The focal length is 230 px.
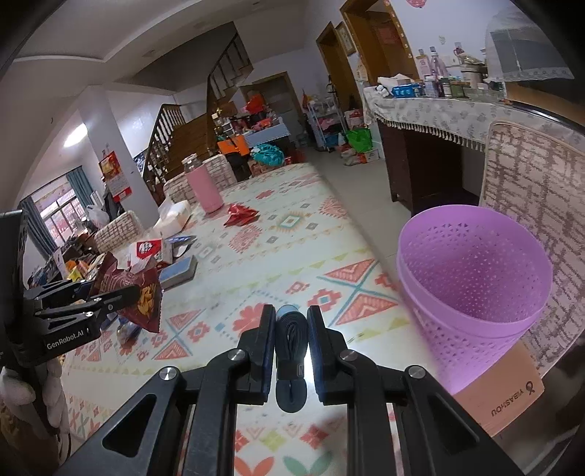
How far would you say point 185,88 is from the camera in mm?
3937

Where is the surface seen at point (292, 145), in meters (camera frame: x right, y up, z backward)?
(0.058, 1.589, -3.078)

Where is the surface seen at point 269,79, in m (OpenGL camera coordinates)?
(-0.425, 3.784, -3.817)

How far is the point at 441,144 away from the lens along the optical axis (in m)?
1.156

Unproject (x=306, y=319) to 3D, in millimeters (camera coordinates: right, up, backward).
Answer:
(9, -33, -109)

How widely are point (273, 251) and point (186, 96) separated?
231.57 inches

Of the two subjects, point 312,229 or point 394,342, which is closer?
point 394,342

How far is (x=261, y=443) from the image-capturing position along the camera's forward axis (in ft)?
0.443

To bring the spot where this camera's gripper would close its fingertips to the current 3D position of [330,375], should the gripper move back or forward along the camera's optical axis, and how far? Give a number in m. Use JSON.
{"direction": "back", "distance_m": 0.057}

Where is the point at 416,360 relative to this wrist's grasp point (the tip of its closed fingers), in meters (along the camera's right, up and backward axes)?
(0.106, -0.054, -0.022)

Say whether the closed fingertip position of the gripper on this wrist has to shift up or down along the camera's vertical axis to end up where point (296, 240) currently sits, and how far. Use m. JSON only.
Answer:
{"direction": "up", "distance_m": 0.057}

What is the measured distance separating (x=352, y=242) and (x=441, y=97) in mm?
1029

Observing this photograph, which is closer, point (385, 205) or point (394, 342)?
point (394, 342)

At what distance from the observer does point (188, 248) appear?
0.501 metres

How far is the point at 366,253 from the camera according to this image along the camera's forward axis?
27.9 cm

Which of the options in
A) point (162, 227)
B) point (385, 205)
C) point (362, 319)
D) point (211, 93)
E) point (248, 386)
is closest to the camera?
point (248, 386)

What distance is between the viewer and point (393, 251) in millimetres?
1342

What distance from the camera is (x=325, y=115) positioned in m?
3.468

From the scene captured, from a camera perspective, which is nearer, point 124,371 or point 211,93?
point 124,371

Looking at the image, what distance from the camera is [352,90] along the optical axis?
294.1 cm

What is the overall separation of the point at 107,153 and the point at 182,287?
10.383ft

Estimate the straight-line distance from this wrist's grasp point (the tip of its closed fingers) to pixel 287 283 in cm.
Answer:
15.9

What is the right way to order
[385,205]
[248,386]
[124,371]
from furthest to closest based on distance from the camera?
[385,205]
[124,371]
[248,386]

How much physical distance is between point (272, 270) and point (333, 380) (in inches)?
10.03

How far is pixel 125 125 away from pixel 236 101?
289.1 centimetres

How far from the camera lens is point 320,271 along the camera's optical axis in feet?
0.929

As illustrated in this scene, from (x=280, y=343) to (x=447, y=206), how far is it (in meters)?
0.301
